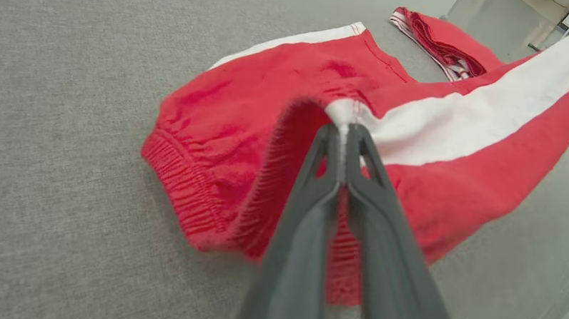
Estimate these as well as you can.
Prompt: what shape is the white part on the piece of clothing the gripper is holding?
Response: it's a long band or stripe running along the fabric.

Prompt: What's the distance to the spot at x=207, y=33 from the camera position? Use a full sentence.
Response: Along the camera's viewing axis, the spot at x=207, y=33 is 30.8 centimetres out.

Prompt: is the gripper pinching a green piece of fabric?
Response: no, the fabric is red and white

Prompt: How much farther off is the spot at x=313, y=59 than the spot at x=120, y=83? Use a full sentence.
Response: The offset in depth of the spot at x=313, y=59 relative to the spot at x=120, y=83 is 6.3 centimetres.

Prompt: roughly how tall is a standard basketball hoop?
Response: the rim is about 10 feet, or roughly 3 metres, off the ground.

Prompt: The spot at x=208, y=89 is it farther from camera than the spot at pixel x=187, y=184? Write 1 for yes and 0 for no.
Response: 1

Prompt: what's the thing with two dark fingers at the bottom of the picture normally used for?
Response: gripping and picking things up

